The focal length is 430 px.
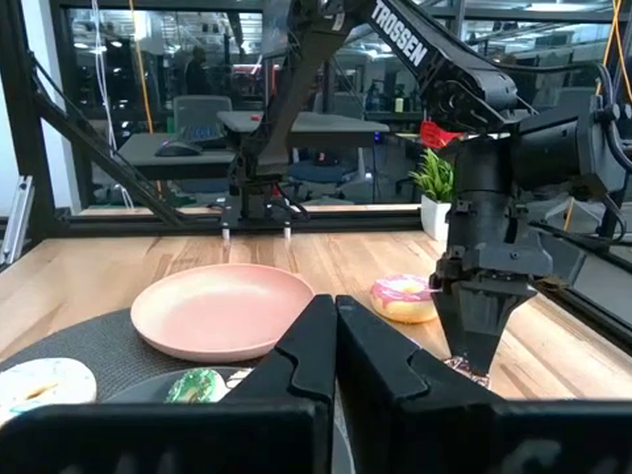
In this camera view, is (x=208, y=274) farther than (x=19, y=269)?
No

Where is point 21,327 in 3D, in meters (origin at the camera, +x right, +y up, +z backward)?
(-0.321, -0.098, -0.446)

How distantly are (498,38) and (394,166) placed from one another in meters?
1.309

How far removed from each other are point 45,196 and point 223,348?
1.600 ft

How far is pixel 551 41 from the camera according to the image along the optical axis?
138.03 inches

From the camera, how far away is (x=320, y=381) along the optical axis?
63 mm

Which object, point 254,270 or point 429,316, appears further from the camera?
point 254,270

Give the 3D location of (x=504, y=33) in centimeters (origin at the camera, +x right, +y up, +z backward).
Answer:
(150.2, 162.5, -347.5)

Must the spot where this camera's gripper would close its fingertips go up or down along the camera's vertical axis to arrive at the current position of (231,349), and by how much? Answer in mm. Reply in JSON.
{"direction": "down", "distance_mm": 82}

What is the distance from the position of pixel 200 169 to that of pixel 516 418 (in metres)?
1.142

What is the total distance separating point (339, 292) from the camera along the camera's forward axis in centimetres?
55.4

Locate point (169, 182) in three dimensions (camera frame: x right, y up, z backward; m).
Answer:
(-0.392, 0.145, -1.117)

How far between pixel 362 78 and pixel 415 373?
363.4 cm

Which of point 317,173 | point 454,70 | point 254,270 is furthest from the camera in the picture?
point 317,173

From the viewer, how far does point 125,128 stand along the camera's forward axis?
3.487 meters

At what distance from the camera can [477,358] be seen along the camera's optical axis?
0.356 metres

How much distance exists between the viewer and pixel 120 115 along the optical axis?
345.1 cm

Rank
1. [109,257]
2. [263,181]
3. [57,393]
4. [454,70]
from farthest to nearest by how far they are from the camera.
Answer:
1. [263,181]
2. [109,257]
3. [454,70]
4. [57,393]

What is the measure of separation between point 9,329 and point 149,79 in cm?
346.9

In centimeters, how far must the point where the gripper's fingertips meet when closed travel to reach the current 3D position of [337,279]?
48.7

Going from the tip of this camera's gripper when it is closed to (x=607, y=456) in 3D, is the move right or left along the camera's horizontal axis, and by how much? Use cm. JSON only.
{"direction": "right", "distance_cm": 2.0}

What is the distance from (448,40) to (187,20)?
358.0 centimetres

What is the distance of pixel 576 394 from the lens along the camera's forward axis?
38.3 cm

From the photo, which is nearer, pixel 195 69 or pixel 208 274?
pixel 208 274

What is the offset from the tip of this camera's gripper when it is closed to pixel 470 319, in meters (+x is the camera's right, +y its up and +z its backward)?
(0.120, -0.048, -0.242)

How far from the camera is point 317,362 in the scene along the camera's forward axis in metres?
0.069

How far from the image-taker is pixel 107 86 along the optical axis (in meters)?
3.376
